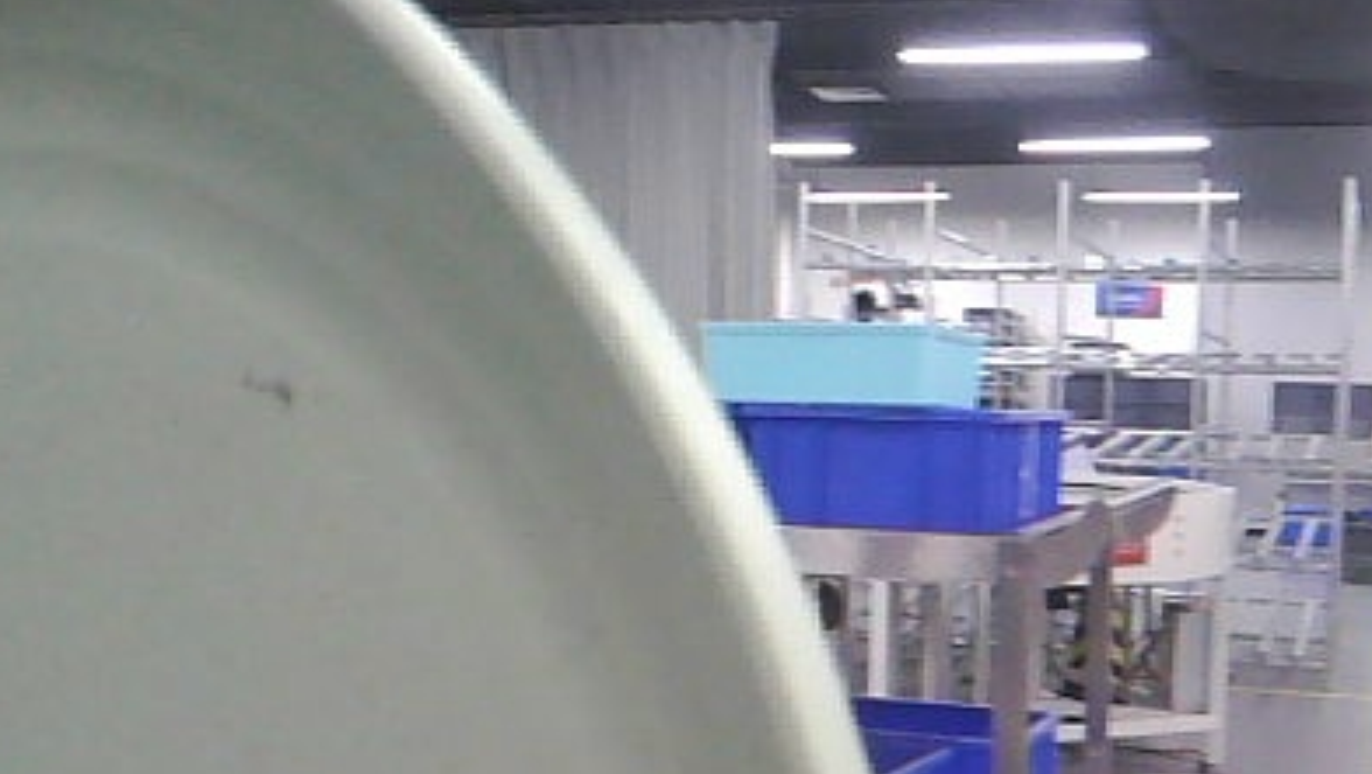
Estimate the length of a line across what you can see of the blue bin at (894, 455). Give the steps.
Actual size ≈ 13.8 cm
Endpoints: (893, 526), (896, 407)
Apparent size = √((896 - 893)² + (526 - 407)²) = 119 px
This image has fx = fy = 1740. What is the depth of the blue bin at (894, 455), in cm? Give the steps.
Depth = focal length × actual size / apparent size = 1740 × 13.8 / 119 = 201.8 cm
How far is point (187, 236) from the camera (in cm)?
15.1
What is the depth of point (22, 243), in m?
0.158
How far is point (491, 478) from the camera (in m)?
0.140
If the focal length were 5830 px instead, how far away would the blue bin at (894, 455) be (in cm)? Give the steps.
Depth = focal length × actual size / apparent size = 5830 × 13.8 / 119 = 676.1 cm
